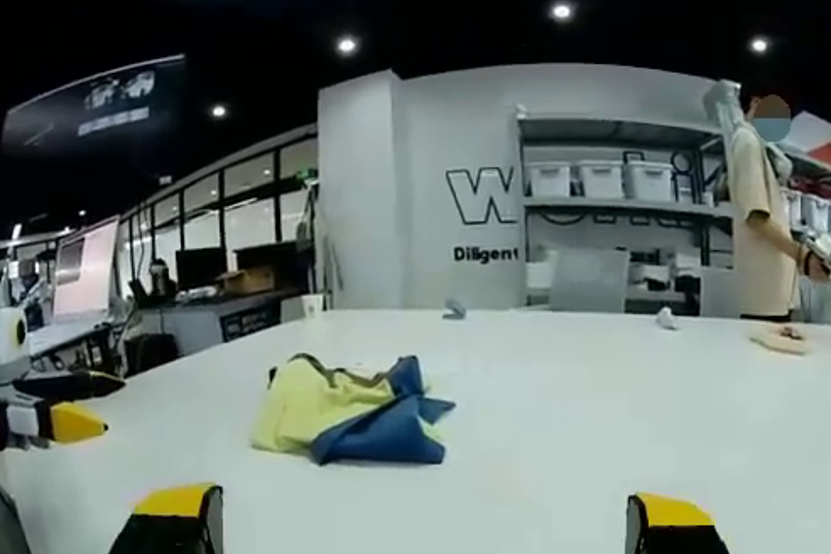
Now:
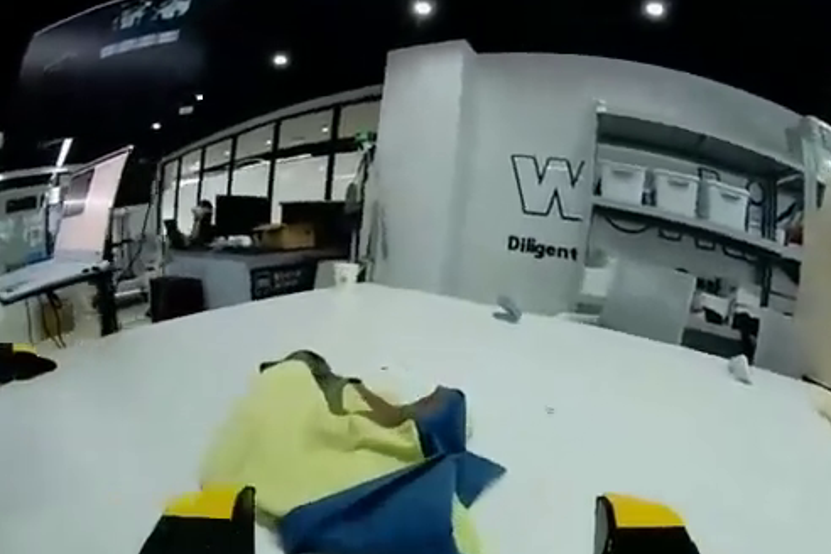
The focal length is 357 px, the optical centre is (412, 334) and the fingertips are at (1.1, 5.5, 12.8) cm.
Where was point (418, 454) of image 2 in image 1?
[392, 396]
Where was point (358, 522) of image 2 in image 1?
[359, 434]
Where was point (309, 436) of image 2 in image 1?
[320, 399]
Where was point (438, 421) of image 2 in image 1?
[401, 374]
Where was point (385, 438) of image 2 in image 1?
[369, 392]
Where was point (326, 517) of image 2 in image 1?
[339, 435]
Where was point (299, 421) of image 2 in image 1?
[310, 392]
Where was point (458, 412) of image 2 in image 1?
[414, 367]
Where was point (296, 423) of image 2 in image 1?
[308, 393]
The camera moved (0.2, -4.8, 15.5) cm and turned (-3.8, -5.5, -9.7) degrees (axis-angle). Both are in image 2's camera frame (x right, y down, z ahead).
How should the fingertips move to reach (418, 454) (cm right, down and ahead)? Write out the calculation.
Match in image 1: (392, 396)
Lens distortion: small
Without the rotation = (392, 396) rotated by (3.8, 5.5, 9.7) degrees = (418, 371)
Disparity in y = 371 − 454 = -83 px
Pixels from centre = 371 − 334 = 37 px
Depth = (focal length × move down − pixels from centre × move ahead) / disparity = (357 × (-4.8) − 37 × 15.5) / (-83) = (-1713.6 − 573.5) / (-83) = -2287.1 / (-83) = 27.6 cm
Right of the camera ≈ 0.5 cm
Down from the camera ≈ 9.6 cm
From the fingertips = (right, down, depth) − fingertips = (0.5, 9.6, 27.6) − (1.1, 5.5, 12.8) = (-0.6, 4.1, 14.8) cm
Would closing now pinch that exact spot? no
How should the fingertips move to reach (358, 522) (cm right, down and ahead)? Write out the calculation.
Match in image 1: (359, 434)
Lens distortion: too large to triangulate
Depth by eye ≈ 19.5 cm
Right of the camera ≈ -3.3 cm
Down from the camera ≈ 11.5 cm
From the fingertips = (right, down, depth) − fingertips = (-3.3, 11.5, 19.5) − (1.1, 5.5, 12.8) = (-4.4, 6.0, 6.7) cm
Would closing now pinch that exact spot? no
